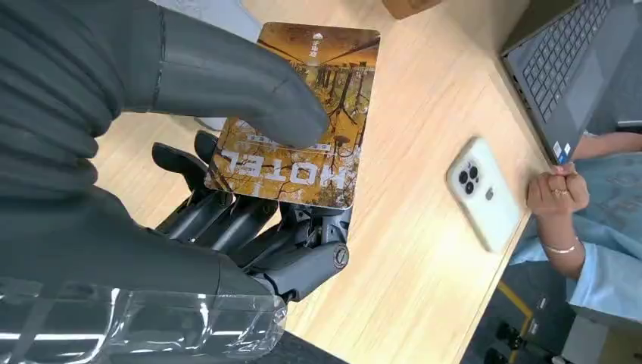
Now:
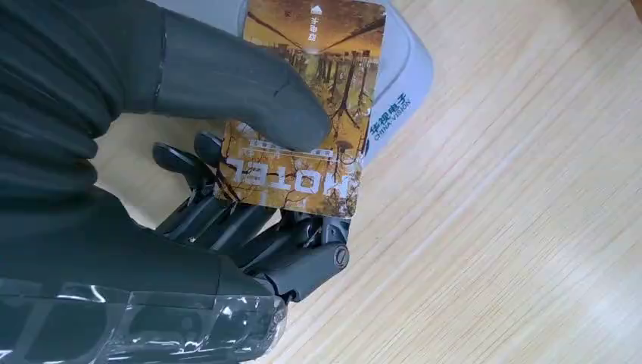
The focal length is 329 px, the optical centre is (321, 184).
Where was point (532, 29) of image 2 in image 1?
[327, 14]
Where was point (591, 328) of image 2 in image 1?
[410, 211]
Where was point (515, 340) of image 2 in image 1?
[365, 225]
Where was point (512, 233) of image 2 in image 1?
hidden
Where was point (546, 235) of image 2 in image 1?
[367, 148]
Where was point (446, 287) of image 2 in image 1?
hidden
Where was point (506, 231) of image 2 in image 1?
hidden
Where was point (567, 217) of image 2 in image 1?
[377, 134]
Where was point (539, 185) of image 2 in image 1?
hidden
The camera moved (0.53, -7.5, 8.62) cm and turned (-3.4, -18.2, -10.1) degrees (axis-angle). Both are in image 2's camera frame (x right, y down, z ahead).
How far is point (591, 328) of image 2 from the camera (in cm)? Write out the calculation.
Match in image 1: (410, 211)
Lens distortion: small
Without the rotation = (410, 211) rotated by (3.4, 18.2, 10.1) degrees = (530, 221)
Disparity in y = 221 - 328 = -107 px
Pixels from centre = 221 - 184 = 37 px
Depth = (focal length · move down - pixels from centre · move ahead) / disparity = (329 · (-7.5) - 37 · 8.62) / (-107) = (-2467.5 - 318.94) / (-107) = -2786.44 / (-107) = 26.0 cm
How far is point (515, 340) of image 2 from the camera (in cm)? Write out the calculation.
Match in image 1: (365, 225)
Lens distortion: small
Without the rotation = (365, 225) rotated by (3.4, 18.2, 10.1) degrees = (472, 226)
Disparity in y = 226 - 340 = -114 px
Pixels from centre = 226 - 184 = 42 px
Depth = (focal length · move down - pixels from centre · move ahead) / disparity = (329 · (-7.5) - 42 · 8.62) / (-114) = (-2467.5 - 362.04) / (-114) = -2829.54 / (-114) = 24.8 cm
